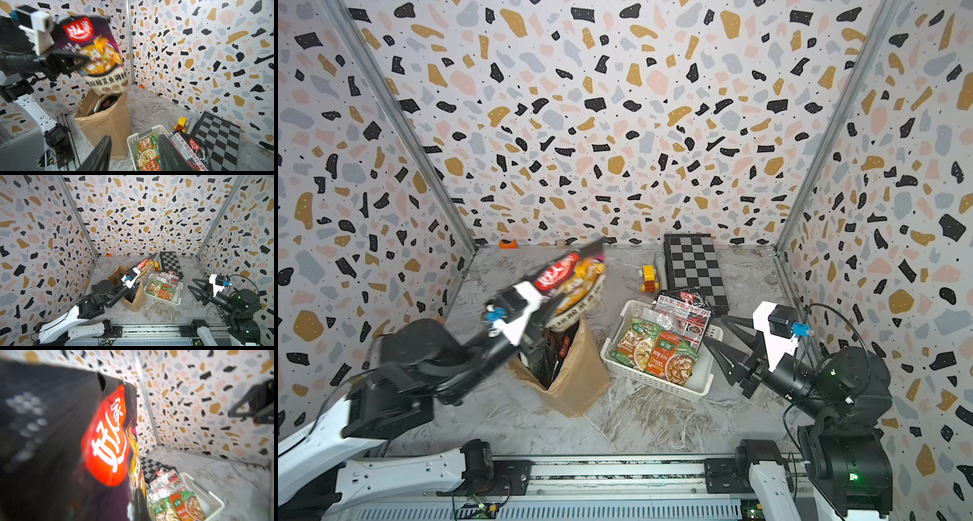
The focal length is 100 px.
Input: Would a move to the left bring the gripper in line with the tan paper bag located at <103, 122>?
Options: No | Yes
Output: Yes
Input: Would you say the large black-and-red condiment packet located at <198, 149> is less than 0.7 meters from the gripper's fingertips?
Options: No | Yes
Output: Yes
